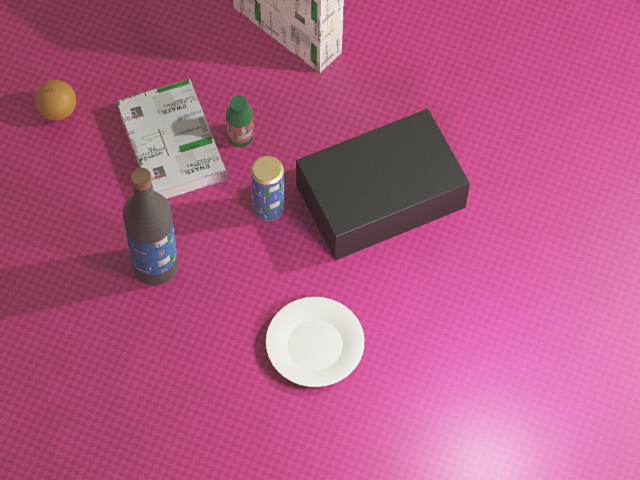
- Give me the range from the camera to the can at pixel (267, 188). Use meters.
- 3.08 metres
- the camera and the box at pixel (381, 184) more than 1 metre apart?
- yep
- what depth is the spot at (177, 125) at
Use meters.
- 3.23 metres
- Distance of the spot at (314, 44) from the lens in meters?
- 3.26 metres
